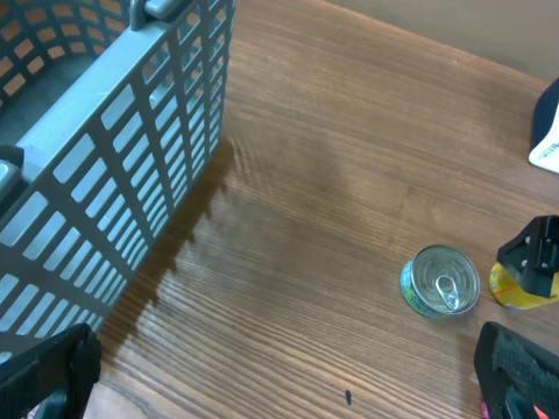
Q: Because of the grey basket at pixel (x=69, y=103), which side of the frame is the risky lane, right or left?
A: right
B: left
A: B
Q: A vertical line starts at the photo's centre and slides sideways. To cross the grey basket at pixel (x=69, y=103) before reaching a side edge, which way should it slide, right or left?
A: right
B: left
A: B
